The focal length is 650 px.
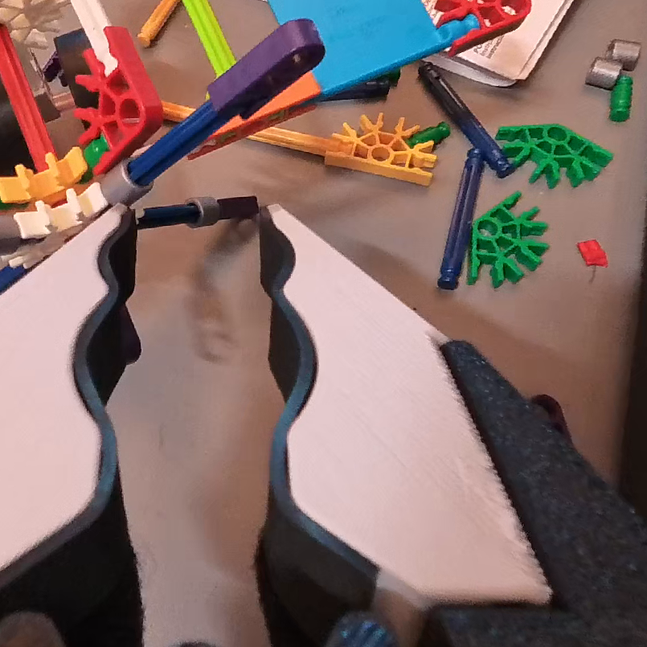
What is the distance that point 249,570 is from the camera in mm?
180

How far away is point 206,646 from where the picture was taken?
0.170m

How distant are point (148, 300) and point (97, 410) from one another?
12.7cm

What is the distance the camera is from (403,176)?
0.231 metres

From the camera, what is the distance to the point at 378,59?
0.530 feet

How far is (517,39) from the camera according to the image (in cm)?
25.2

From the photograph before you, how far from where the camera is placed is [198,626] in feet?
0.570

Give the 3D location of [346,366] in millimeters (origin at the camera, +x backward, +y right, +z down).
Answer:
(-92, 2, 6)

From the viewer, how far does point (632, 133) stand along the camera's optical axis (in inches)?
9.82

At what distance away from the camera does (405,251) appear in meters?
0.224

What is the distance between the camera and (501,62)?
0.251 m

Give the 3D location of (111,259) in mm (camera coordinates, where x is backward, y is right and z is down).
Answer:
(-111, -39, -12)

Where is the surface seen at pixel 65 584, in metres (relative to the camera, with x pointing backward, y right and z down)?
(-0.067, -0.028, 0.028)
